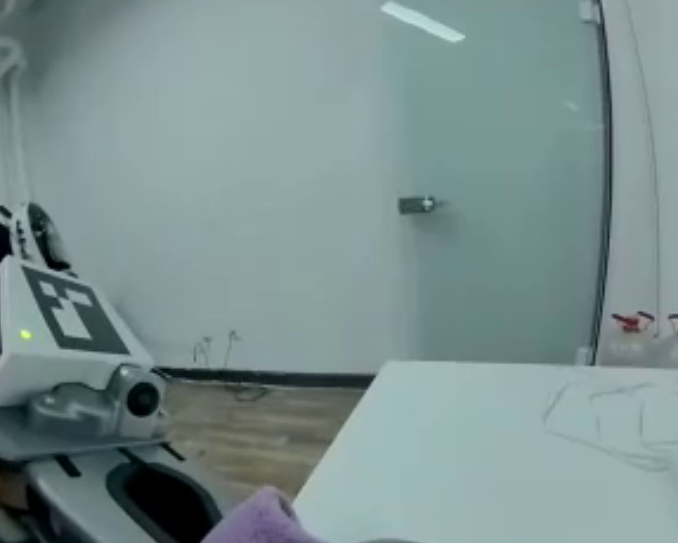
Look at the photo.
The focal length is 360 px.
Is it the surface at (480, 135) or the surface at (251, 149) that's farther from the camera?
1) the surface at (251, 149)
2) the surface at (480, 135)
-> 1
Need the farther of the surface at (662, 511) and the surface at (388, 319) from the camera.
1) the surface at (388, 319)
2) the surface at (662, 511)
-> 1
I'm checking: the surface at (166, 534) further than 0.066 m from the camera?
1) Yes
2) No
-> 1
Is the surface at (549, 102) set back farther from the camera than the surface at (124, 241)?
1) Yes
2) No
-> 2
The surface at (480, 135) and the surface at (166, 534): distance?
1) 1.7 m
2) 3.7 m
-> 1
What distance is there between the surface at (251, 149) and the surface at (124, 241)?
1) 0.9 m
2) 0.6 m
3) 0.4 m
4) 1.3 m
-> 4
